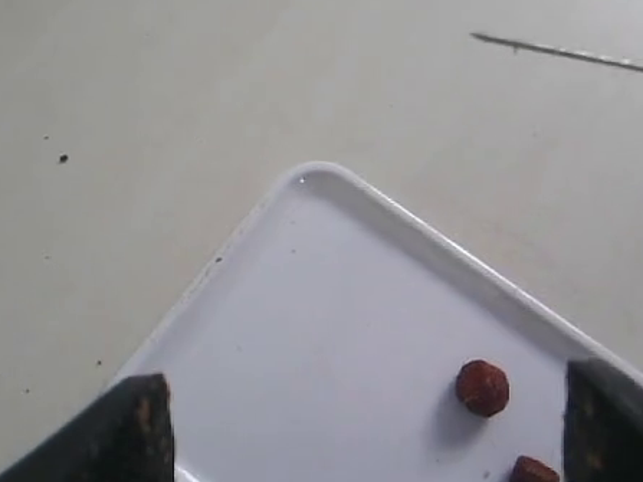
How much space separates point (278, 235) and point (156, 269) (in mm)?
70

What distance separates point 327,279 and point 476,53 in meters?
0.171

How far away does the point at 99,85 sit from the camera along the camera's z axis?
1.410 ft

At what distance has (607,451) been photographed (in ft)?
0.326

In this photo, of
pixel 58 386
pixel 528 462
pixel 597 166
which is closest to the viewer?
pixel 528 462

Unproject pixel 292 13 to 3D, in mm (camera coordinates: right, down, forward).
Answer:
(-18, -142, 442)

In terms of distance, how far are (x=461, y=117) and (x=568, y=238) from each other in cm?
9.6

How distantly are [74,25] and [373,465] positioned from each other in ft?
1.027

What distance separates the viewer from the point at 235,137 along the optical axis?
42.1 cm

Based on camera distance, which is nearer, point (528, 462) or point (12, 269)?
point (528, 462)

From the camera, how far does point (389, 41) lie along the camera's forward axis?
1.433 feet

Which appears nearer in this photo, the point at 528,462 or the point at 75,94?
the point at 528,462

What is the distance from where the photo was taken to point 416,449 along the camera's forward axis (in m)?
0.373

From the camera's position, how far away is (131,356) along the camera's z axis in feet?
1.272

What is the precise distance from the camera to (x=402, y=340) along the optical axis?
15.25 inches

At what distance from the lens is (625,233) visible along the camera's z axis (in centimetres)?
40.5

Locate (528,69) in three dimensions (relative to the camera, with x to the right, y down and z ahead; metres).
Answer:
(0.128, -0.106, 0.432)

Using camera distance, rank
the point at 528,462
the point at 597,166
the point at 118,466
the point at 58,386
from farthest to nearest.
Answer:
the point at 597,166, the point at 58,386, the point at 528,462, the point at 118,466

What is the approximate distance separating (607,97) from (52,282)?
13.47 inches

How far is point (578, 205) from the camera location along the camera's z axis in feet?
1.344

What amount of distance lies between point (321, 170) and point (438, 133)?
0.076 meters

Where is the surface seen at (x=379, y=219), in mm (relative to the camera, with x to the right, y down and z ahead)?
(33, -12, 403)

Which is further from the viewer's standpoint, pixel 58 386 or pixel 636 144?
pixel 636 144
